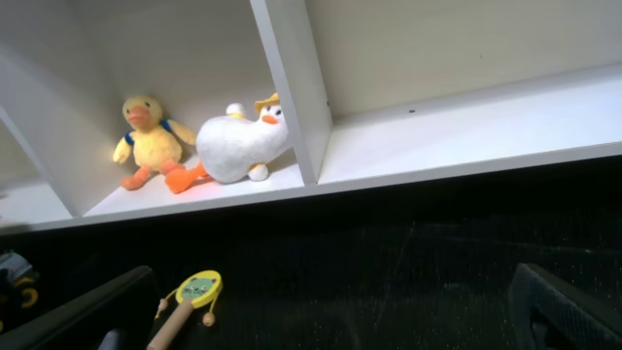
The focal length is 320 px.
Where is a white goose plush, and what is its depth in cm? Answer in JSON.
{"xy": [240, 144], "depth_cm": 34.3}
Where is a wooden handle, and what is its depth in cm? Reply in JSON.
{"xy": [169, 334], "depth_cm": 29.4}
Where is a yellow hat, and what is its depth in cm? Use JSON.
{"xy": [266, 102], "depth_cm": 35.2}
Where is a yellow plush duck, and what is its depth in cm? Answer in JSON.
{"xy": [154, 142], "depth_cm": 45.0}
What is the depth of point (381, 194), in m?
0.431
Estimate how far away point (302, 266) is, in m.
0.349
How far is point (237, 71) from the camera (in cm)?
44.7
